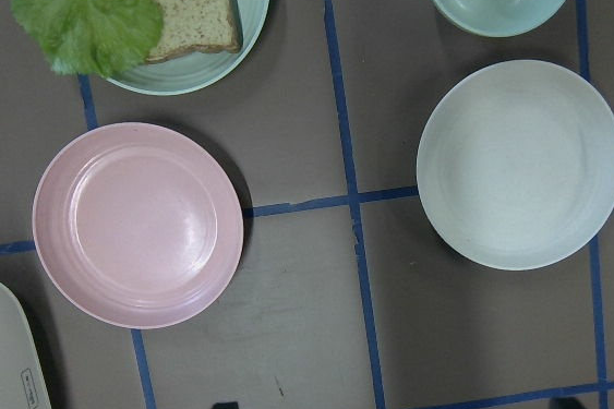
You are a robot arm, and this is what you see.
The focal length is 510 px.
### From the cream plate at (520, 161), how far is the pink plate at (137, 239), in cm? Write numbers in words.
thirty-nine centimetres

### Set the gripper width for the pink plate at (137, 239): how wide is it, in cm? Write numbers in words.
twenty centimetres

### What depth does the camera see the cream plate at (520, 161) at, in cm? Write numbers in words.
fifty centimetres

